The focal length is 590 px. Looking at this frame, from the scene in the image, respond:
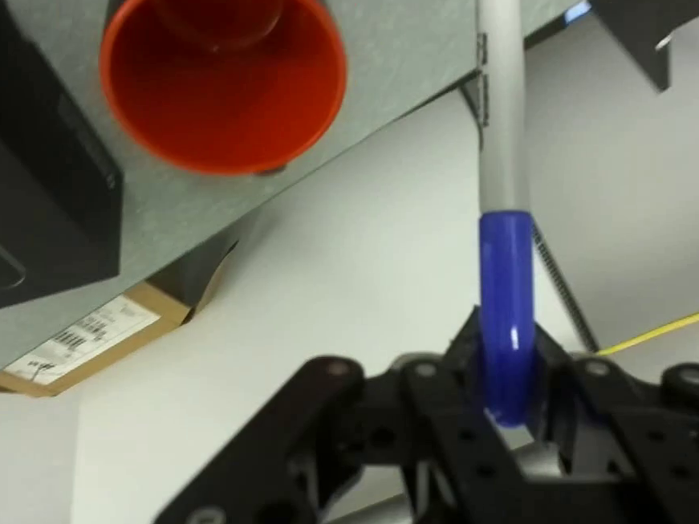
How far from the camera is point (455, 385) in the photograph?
0.389 ft

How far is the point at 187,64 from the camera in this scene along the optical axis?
0.280 metres

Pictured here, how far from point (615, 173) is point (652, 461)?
2.356 feet

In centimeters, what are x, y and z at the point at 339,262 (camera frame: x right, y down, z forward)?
(-1.1, 0.1, 72.9)

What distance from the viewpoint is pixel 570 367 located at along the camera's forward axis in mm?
122

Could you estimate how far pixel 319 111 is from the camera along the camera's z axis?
249mm

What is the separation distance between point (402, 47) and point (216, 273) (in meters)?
0.495

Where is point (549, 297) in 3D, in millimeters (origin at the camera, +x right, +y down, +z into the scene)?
(204, 36, 589)

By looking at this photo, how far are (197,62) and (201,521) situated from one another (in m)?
0.244

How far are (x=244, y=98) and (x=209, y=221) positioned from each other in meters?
0.140

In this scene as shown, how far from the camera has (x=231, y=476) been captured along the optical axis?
0.310 ft

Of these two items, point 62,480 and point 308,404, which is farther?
point 62,480

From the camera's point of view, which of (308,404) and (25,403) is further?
(25,403)

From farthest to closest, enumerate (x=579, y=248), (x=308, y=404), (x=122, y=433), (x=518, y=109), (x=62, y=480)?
(x=62, y=480)
(x=122, y=433)
(x=579, y=248)
(x=518, y=109)
(x=308, y=404)

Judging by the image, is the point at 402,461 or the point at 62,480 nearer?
the point at 402,461

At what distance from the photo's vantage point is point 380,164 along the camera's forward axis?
763 millimetres

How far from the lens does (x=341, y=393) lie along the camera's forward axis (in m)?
0.114

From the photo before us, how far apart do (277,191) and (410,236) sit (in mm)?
332

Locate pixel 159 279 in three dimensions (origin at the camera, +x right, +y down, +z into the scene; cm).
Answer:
(-22.1, 2.1, 70.0)

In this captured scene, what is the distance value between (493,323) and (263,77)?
18.7 cm

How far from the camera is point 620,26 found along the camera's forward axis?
416mm

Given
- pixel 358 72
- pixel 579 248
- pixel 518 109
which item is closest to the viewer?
pixel 518 109

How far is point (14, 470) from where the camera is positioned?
907mm
